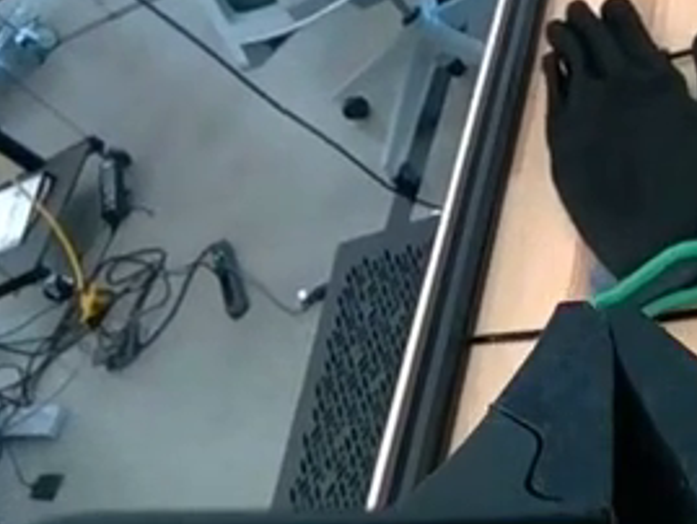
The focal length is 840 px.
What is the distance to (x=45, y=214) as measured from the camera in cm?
286.3

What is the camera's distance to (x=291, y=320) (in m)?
2.00

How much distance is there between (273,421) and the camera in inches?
73.38

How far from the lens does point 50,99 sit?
12.763ft

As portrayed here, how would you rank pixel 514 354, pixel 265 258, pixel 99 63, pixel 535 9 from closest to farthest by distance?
pixel 514 354, pixel 535 9, pixel 265 258, pixel 99 63

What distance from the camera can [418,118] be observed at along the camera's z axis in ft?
6.68

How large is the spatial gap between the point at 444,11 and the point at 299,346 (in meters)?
0.85

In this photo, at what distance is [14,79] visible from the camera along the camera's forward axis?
4333 mm

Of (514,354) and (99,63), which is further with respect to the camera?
(99,63)

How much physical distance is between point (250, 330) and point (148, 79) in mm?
1626

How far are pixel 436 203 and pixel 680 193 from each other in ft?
4.96

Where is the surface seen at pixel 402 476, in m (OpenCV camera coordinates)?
(0.027, 0.099, 0.402)

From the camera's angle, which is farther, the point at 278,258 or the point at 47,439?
the point at 47,439

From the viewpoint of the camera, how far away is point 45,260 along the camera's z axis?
279.1 centimetres

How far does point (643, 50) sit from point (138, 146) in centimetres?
278.5

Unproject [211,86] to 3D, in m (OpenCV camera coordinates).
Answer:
(-0.452, -0.599, 2.994)

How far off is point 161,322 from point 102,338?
24.5 cm

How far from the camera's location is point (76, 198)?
2937 millimetres

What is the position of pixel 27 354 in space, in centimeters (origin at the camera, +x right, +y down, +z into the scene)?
(-90.9, 26.0, 273.1)

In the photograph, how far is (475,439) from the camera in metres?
0.07

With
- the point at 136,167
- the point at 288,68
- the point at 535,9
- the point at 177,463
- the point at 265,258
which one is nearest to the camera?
the point at 535,9

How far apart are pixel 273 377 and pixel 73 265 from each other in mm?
1055

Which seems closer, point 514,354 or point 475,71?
point 514,354
